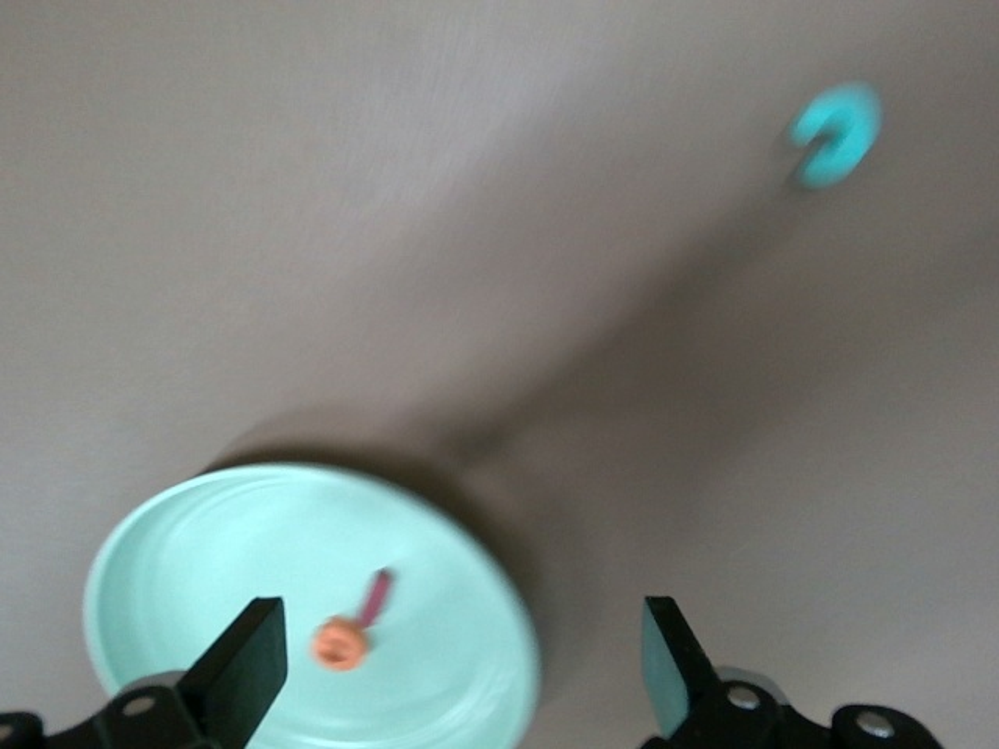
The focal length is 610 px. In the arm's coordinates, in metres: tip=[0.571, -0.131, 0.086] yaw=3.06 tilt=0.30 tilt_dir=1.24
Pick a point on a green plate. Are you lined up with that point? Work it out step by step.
Green plate: at (189, 546)
Spot straight below the gripper: (496, 448)
Offset right in the picture: about -0.137 m
Offset up in the picture: about -0.046 m
Picture right, in the arm's axes = (cos(yaw), sin(yaw)) = (cos(3.06), sin(3.06)) = (-0.997, 0.082)
Picture up, in the arm's axes = (-sin(yaw), cos(yaw)) = (-0.082, -0.997)
Move = offset right * picture right + offset up * picture up = -0.137 * (-0.997, 0.082) + (-0.046) * (-0.082, -0.997) = (0.140, 0.035) m
Target = tip + move = (0.571, -0.131) + (0.140, 0.035) = (0.711, -0.096) m
Length of the move = sqrt(0.140^2 + 0.035^2) = 0.144 m
Lined up (within 0.02 m)? 0.144 >= 0.02, so no
